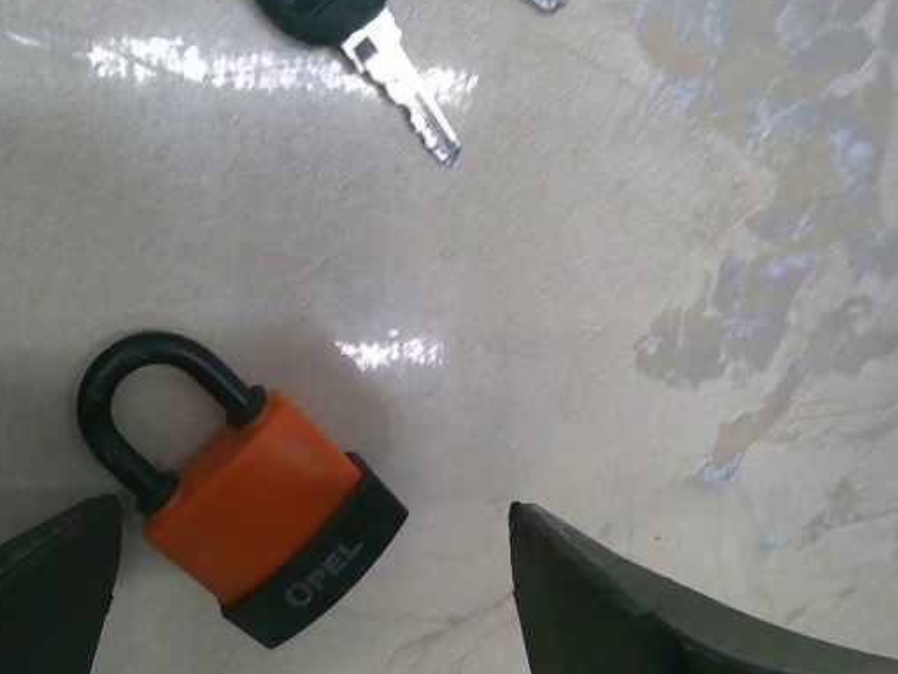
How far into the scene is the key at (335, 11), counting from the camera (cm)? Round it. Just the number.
13
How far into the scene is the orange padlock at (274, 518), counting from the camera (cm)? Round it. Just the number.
14
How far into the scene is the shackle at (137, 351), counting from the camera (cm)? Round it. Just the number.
14
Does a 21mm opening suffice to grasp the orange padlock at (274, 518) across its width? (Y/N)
N.
